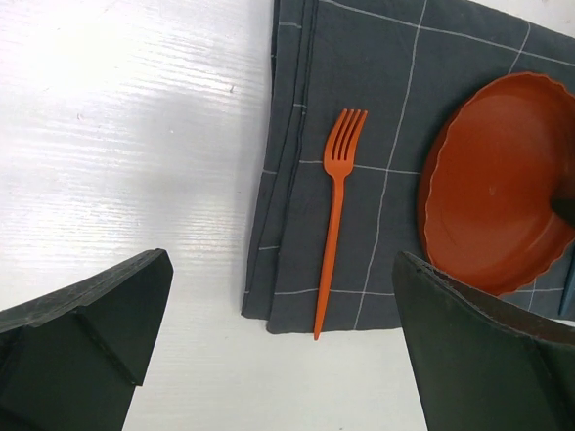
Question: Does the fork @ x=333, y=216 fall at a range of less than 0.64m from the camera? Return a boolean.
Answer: True

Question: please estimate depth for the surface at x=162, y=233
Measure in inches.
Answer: 10.0in.

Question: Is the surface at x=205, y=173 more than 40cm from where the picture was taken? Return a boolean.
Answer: False

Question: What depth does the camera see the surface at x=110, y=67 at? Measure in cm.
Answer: 21.9cm.

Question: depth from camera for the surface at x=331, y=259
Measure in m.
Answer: 0.277m.

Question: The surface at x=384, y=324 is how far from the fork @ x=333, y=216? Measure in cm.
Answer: 11.2cm.

